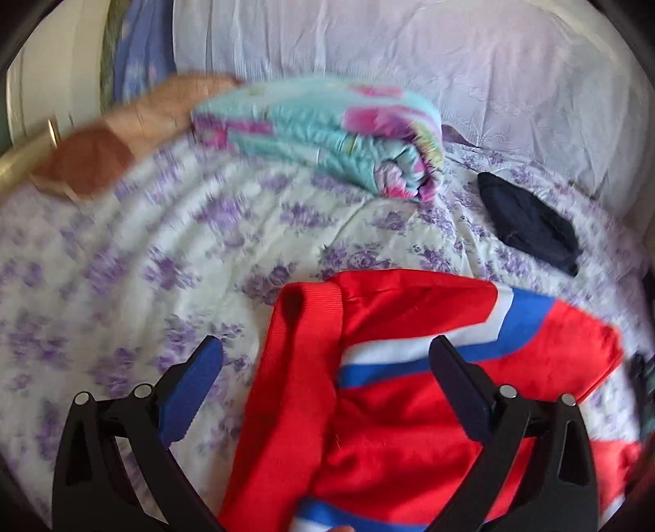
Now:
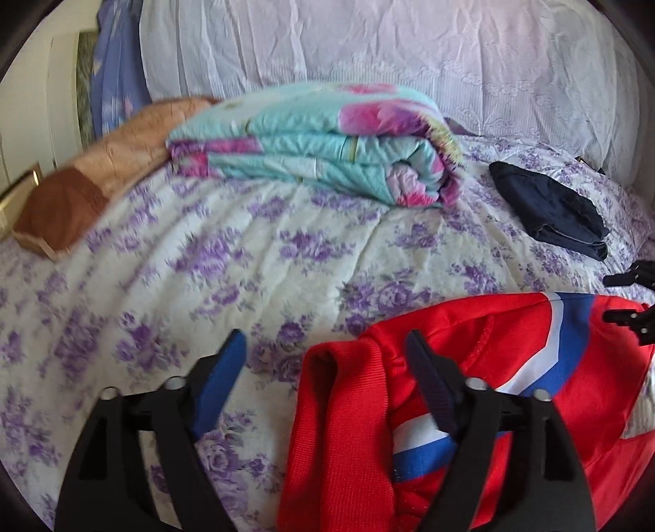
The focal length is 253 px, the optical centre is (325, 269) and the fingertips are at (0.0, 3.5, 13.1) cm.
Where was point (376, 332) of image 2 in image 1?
[338, 278]
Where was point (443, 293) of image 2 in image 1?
[401, 264]
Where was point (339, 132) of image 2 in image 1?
[342, 129]
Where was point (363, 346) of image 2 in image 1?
[327, 287]
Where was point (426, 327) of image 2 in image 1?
[379, 283]
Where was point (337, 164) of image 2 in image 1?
[336, 155]
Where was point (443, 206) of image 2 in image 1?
[420, 201]
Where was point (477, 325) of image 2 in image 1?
[422, 292]
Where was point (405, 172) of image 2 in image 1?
[391, 168]
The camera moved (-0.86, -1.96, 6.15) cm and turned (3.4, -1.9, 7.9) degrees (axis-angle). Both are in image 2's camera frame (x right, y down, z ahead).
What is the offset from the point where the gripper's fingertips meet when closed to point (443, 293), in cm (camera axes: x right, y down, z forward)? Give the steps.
Match in image 1: (401, 264)
Lens distortion: too large to triangulate
Estimated depth ≈ 17.9 cm
Right of the camera ≈ 9.1 cm
Down from the camera ≈ 1.9 cm
From the fingertips = (right, down, depth) - fingertips = (9.1, 1.9, 17.9) - (0.0, 3.5, 13.1) = (9.1, -1.6, 4.8) cm
Between the fingers? no
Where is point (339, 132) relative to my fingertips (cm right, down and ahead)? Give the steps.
Match in image 1: (342, 129)
Lens distortion: too large to triangulate
Estimated depth ≈ 26.5 cm
Right of the camera ≈ 1.7 cm
Down from the camera ≈ -16.0 cm
From the fingertips = (right, down, depth) - fingertips = (1.7, -16.0, 26.5) - (0.0, 3.5, 13.1) = (1.7, -19.5, 13.4) cm
Between the fingers? no
